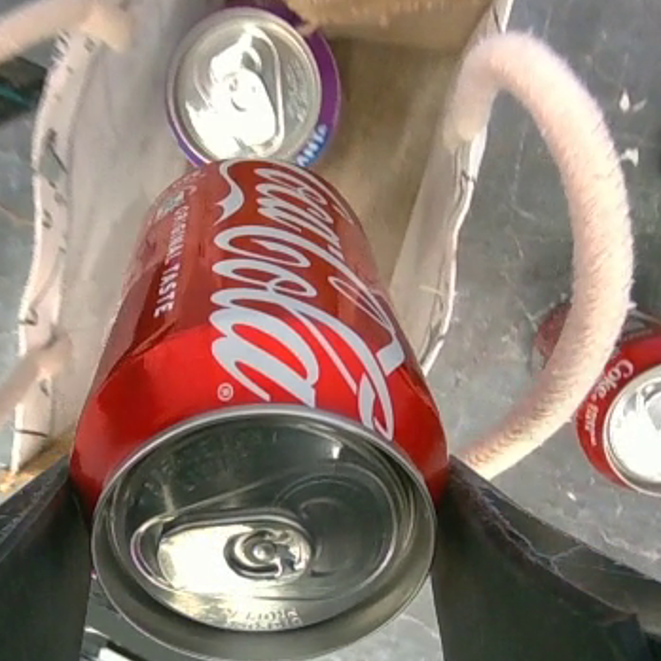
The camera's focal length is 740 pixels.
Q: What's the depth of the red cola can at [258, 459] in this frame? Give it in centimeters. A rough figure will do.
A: Around 11 cm
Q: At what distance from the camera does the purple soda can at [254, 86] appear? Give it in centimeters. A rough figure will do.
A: Around 26 cm
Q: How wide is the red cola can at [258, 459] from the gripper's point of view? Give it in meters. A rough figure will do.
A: Around 0.06 m
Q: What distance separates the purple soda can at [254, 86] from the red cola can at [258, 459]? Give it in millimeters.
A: Around 187 mm
